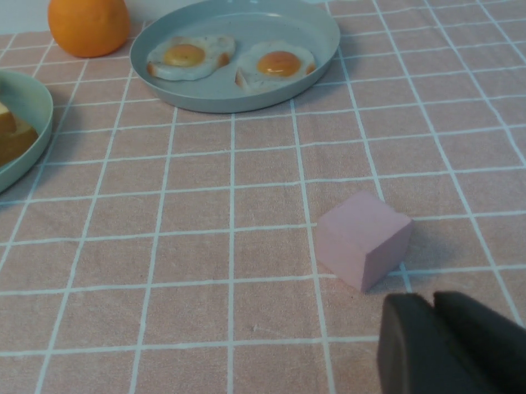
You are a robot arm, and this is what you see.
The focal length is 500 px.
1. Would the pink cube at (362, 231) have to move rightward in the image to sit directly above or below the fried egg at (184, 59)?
No.
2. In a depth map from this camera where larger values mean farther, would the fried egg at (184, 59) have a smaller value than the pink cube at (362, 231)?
No.
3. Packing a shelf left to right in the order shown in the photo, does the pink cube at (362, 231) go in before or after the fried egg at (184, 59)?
After.
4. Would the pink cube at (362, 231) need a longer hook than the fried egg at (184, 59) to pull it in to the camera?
No.
